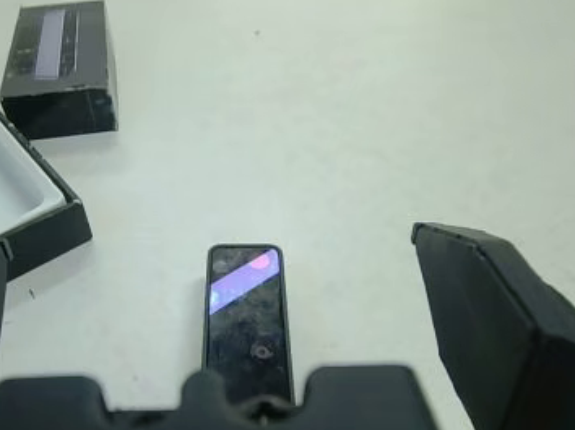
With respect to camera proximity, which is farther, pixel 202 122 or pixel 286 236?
pixel 202 122

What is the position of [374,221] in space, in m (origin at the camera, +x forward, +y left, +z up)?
(0.217, -0.037, -0.003)

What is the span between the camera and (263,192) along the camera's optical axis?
0.744 feet

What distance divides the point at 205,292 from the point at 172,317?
0.058 ft

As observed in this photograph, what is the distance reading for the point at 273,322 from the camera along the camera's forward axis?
0.16 metres

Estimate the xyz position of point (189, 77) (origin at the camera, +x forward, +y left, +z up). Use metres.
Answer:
(0.301, 0.061, 0.085)

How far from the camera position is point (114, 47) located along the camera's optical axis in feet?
1.06

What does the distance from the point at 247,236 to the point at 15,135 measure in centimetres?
11.6

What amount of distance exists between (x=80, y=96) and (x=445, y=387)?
208mm

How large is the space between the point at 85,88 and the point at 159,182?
63mm

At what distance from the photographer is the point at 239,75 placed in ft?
1.00

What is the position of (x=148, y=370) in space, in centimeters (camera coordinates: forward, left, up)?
(15.5, 4.7, -5.3)

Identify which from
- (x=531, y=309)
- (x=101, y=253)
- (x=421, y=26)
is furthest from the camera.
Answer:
(x=421, y=26)

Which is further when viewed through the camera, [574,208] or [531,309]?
[574,208]

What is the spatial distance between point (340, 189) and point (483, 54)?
168mm

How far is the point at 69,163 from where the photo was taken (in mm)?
232

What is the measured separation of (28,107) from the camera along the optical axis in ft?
0.76

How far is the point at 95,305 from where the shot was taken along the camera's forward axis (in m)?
0.17

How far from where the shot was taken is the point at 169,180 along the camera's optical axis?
0.23 metres

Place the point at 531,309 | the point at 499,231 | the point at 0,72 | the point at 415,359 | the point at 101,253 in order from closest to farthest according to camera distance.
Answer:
1. the point at 531,309
2. the point at 415,359
3. the point at 101,253
4. the point at 499,231
5. the point at 0,72

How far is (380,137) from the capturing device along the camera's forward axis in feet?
0.86

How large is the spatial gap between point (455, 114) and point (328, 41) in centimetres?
10.5

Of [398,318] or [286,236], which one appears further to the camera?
[286,236]
